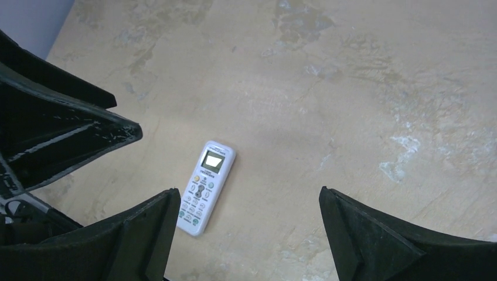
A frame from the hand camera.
Would the remote control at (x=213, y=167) remain out ahead of the end effector after it moves 10 centimeters forward? Yes or no?
Yes.
Work out how far left or right the remote control is from the claw.
Left by 5.5 centimeters.
